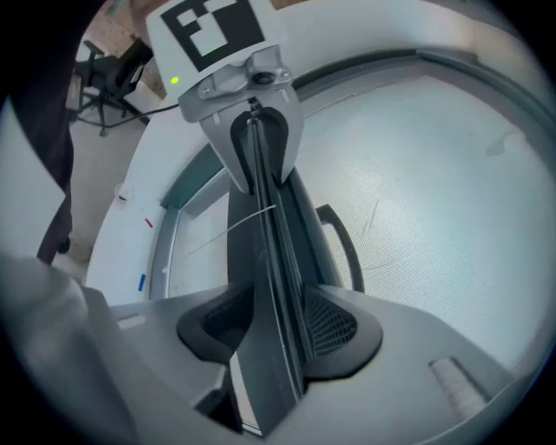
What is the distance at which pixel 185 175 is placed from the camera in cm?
52.8

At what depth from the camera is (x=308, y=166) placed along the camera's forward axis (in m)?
0.273

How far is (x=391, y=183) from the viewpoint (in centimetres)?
17.0

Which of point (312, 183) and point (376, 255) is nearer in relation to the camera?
point (376, 255)

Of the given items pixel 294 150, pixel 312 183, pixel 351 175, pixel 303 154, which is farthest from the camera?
pixel 303 154

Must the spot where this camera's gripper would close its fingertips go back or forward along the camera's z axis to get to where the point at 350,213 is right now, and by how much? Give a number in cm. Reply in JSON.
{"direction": "forward", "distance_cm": 8.3}

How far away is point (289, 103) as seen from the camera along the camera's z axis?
0.344ft

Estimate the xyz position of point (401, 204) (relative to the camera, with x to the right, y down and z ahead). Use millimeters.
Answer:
(178, -20, 152)

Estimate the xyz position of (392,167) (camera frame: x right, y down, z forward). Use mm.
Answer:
(192, -88, 177)

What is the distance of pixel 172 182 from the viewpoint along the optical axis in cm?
56.1

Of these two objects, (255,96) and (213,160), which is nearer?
(255,96)

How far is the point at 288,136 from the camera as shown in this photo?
0.127 m

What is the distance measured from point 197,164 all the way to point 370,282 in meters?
0.686

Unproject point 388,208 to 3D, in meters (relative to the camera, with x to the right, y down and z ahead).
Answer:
(0.160, -0.015, 0.161)

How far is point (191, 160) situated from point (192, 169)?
0.130 ft

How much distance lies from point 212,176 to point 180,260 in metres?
0.412

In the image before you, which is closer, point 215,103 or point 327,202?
point 215,103

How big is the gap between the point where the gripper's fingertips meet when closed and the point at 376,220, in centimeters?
16.5

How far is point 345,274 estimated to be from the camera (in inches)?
6.43

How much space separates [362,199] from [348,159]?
0.312 ft

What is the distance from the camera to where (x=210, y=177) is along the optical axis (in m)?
0.552

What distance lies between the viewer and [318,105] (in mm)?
340

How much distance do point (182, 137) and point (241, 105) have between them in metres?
0.529

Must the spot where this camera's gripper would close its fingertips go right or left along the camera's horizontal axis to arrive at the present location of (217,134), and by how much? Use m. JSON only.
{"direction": "left", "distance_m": 0.054}

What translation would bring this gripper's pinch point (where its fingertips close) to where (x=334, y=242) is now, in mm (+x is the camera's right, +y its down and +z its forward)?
(88, -15, 82)

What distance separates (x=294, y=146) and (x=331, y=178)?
12.6 cm

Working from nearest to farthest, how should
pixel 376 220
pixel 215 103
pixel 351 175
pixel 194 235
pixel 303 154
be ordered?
pixel 215 103 → pixel 376 220 → pixel 351 175 → pixel 303 154 → pixel 194 235
